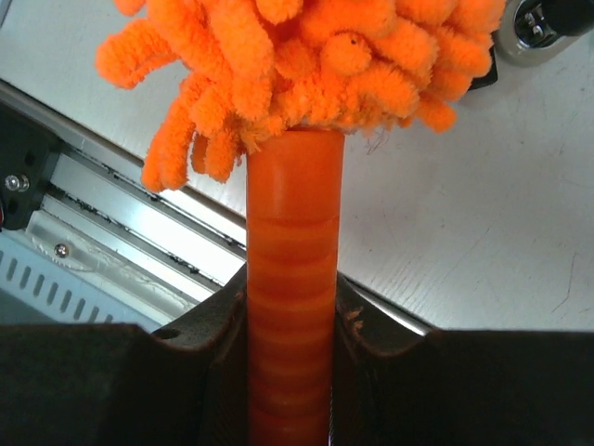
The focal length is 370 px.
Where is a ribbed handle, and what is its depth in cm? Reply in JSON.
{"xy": [295, 172], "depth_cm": 8.3}
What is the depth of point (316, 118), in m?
0.08
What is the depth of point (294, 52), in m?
0.07
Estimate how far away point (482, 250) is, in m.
0.21
